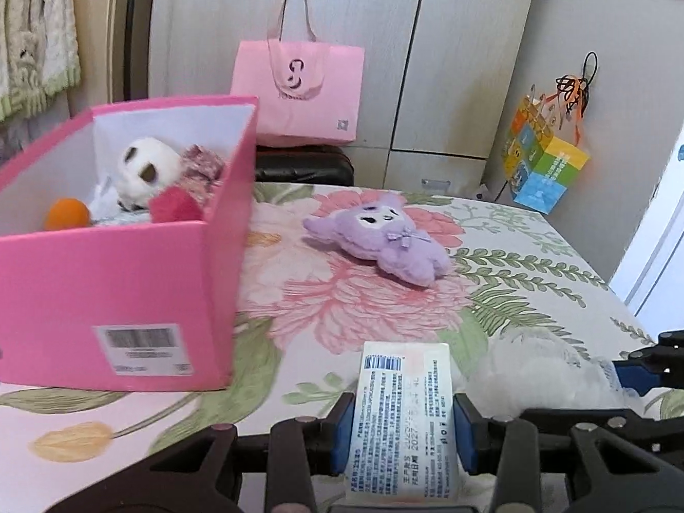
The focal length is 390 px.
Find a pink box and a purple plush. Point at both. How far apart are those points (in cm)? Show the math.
Pink box: pixel (113, 303), depth ~ 14.0 cm
Purple plush: pixel (383, 236), depth ~ 31.3 cm
Offset in the image plane ~ 13.1 cm
Depth offset = 31.3 - 14.0 = 17.3 cm
Total distance = sqrt(offset in the image plane**2 + depth offset**2) = sqrt(13.1**2 + 17.3**2) = 21.7 cm
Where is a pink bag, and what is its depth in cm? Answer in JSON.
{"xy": [298, 93], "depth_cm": 76.9}
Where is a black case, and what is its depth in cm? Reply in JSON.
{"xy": [304, 166], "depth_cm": 82.3}
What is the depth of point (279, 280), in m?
0.290
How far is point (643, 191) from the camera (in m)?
0.628
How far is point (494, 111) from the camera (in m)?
1.070
